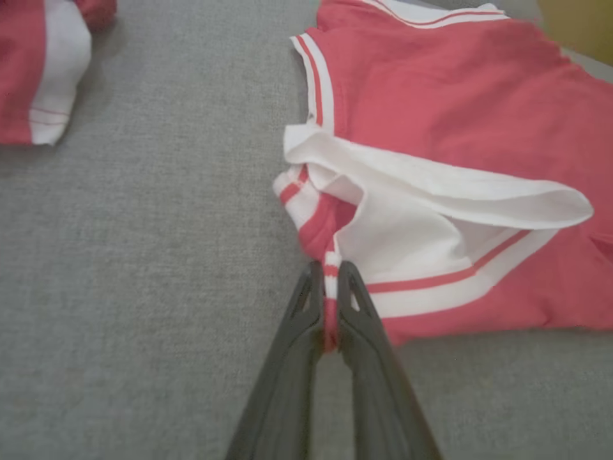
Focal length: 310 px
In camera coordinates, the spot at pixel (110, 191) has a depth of 13.8 centimeters.
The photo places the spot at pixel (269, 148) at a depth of 16.4 centimeters.
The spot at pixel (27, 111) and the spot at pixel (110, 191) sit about 4.7 centimeters from each other.
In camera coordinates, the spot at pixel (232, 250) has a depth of 13.6 centimeters.
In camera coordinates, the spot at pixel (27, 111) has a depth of 13.4 centimeters.
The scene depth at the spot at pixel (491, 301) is 13.1 centimeters.
